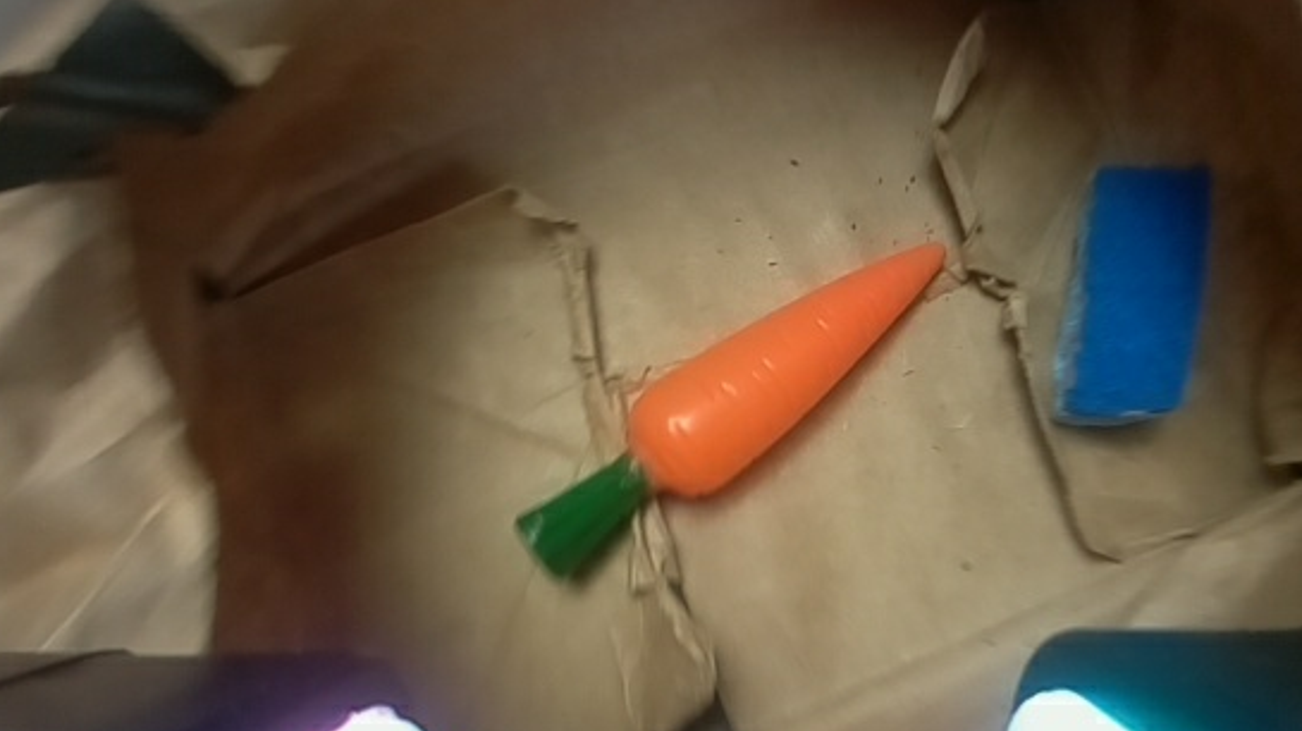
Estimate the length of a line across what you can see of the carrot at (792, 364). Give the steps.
Real size ~ 12.4 cm
Endpoints: (528, 541), (940, 266)
Size in the image = sqrt((940 - 528)**2 + (541 - 266)**2) = 495 px
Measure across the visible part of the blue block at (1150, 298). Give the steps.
Real size ~ 2.9 cm
Endpoints: (1072, 283), (1199, 308)
Size in the image = sqrt((1199 - 1072)**2 + (308 - 283)**2) = 129 px
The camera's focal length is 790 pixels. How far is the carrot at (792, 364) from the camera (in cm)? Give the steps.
Distance = focal length * real size / size in the image = 790 * 12.4 / 495 = 19.8 cm
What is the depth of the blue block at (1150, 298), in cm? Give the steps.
Distance = focal length * real size / size in the image = 790 * 2.9 / 129 = 17.8 cm
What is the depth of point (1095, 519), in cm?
19.6
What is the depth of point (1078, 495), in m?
0.196
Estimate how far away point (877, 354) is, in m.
0.208
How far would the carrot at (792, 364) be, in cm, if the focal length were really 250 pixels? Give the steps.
Distance = focal length * real size / size in the image = 250 * 12.4 / 495 = 6.3 cm
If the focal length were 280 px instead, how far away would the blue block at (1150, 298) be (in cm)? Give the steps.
Distance = focal length * real size / size in the image = 280 * 2.9 / 129 = 6.3 cm
